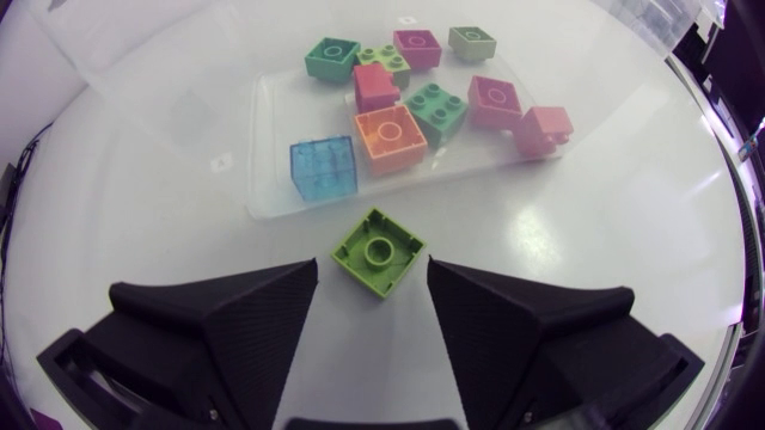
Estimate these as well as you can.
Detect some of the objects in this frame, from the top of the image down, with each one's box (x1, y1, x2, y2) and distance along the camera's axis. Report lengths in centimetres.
- clear plastic container: [26, 0, 662, 217], 20.5 cm
- teal green toy brick: [305, 38, 360, 82], 18.1 cm
- pink toy brick: [354, 63, 400, 113], 15.1 cm
- translucent blue toy brick: [290, 136, 357, 202], 12.9 cm
- teal green toy brick: [332, 208, 426, 299], 12.5 cm

